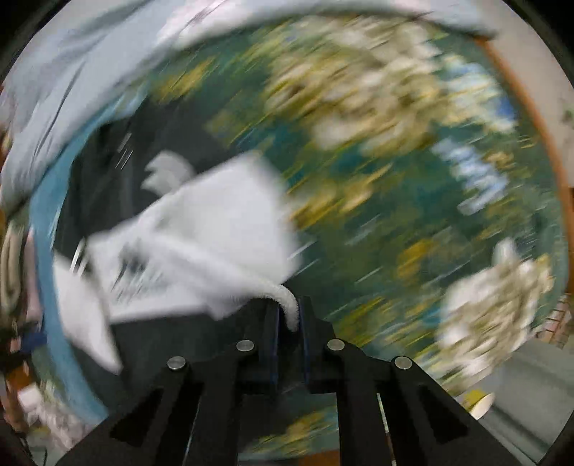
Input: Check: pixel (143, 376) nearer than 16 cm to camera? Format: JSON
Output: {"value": false}
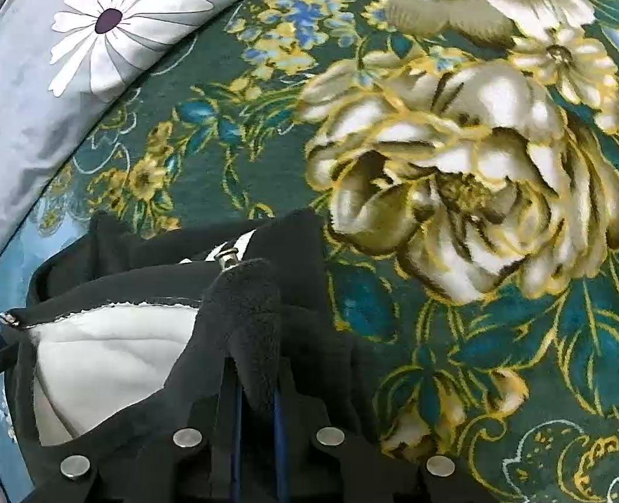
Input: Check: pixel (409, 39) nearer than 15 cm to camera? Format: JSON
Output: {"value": false}
